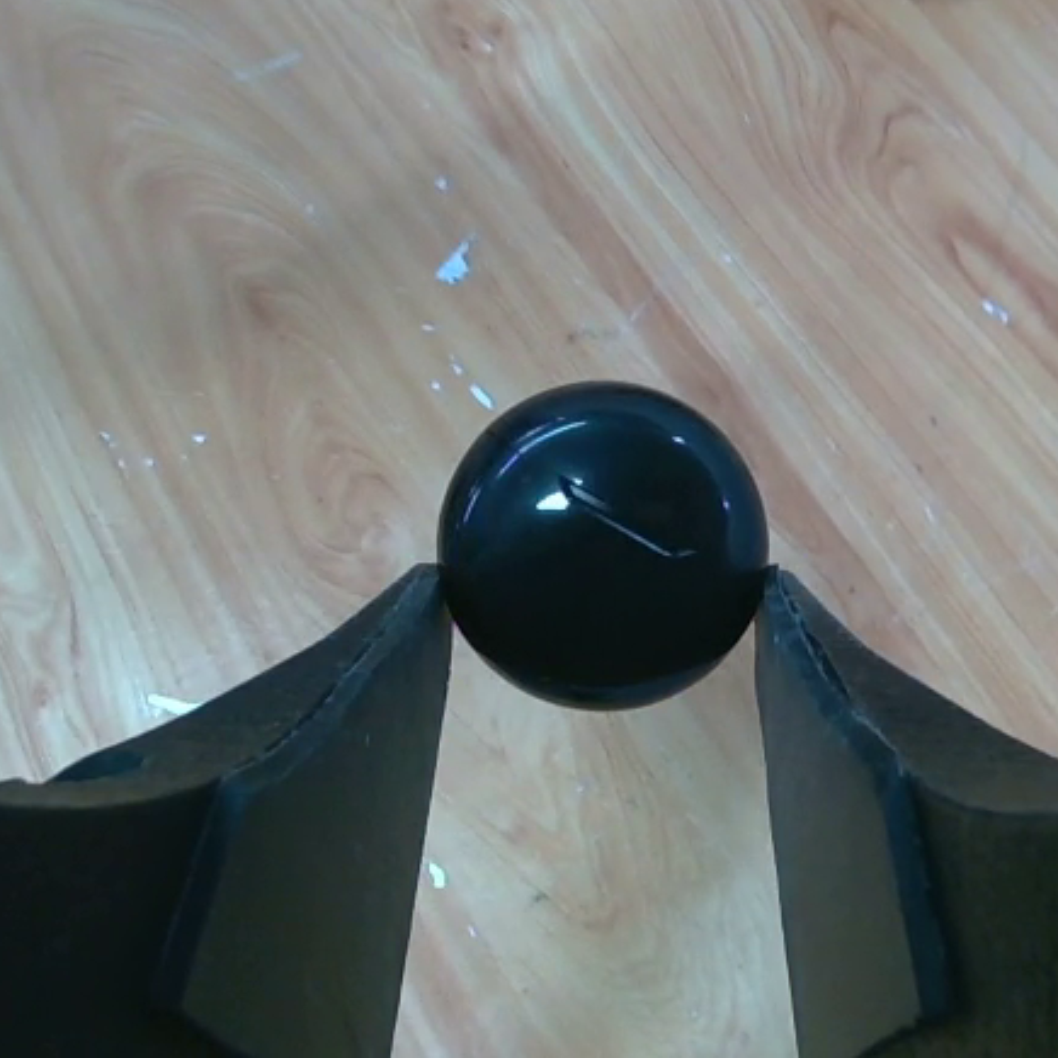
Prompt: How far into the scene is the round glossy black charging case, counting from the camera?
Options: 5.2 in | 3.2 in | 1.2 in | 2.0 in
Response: 5.2 in

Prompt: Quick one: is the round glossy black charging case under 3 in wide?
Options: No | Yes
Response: Yes

